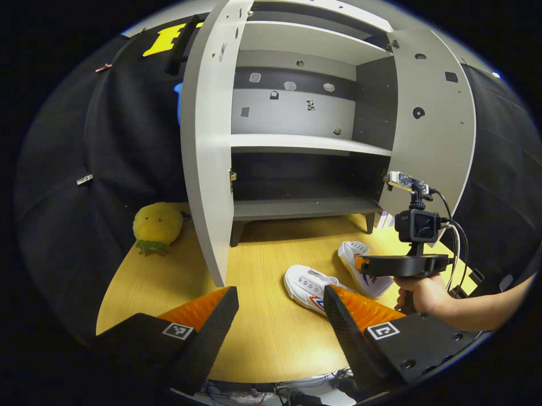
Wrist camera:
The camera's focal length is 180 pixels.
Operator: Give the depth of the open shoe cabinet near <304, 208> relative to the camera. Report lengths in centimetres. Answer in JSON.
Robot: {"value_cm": 49.4}
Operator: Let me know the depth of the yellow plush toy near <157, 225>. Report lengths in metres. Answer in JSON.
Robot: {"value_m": 0.459}
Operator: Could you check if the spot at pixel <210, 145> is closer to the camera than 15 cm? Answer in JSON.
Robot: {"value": false}
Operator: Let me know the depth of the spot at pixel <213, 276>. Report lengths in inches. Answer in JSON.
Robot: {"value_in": 8.8}
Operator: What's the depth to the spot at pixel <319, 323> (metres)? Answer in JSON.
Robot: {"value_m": 0.284}
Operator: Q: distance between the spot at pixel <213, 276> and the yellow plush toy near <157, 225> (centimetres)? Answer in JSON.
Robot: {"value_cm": 35.2}
